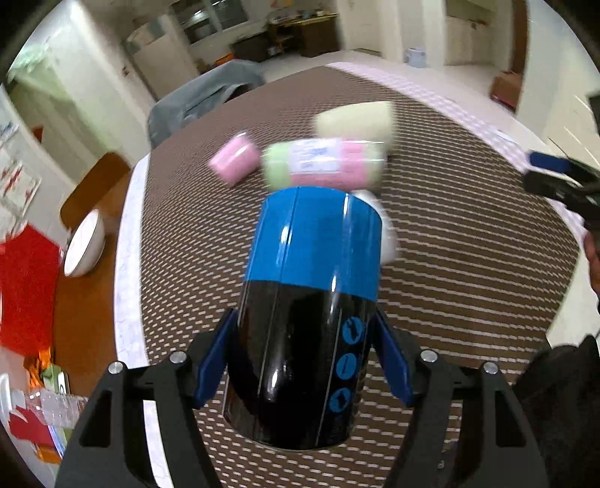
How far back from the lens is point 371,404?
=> Point 371,404 has a depth from the camera of 6.2 inches.
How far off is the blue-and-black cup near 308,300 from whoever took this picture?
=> From where the picture was taken, the blue-and-black cup near 308,300 is about 3.2 inches away.
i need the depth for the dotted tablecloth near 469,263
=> The dotted tablecloth near 469,263 is at a depth of 7.6 inches.
